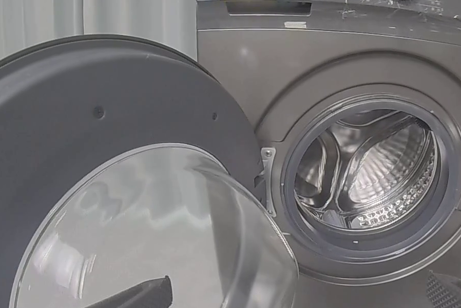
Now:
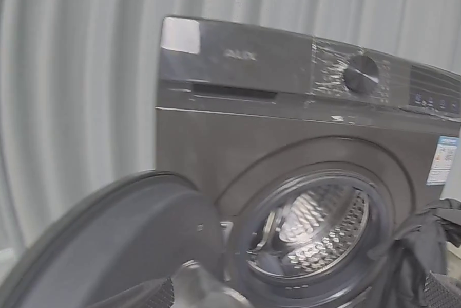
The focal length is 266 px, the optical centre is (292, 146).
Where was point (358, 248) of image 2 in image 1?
[429, 197]
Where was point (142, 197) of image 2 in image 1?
[135, 44]
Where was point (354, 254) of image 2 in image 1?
[424, 205]
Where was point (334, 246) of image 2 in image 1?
[399, 194]
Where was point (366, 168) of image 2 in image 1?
[427, 94]
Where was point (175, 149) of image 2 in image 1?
[216, 68]
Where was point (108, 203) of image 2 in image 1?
[99, 38]
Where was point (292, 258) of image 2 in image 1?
[360, 219]
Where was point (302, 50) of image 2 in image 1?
out of view
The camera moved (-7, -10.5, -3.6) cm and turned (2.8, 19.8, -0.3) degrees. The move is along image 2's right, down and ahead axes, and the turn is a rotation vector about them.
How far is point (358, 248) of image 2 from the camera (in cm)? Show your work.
Same point in image 1: (429, 197)
Lens distortion: too large to triangulate
Depth by eye: about 60.1 cm
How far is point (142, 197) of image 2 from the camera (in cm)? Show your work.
Same point in image 1: (135, 44)
Lens distortion: too large to triangulate
Depth by eye: about 16.4 cm
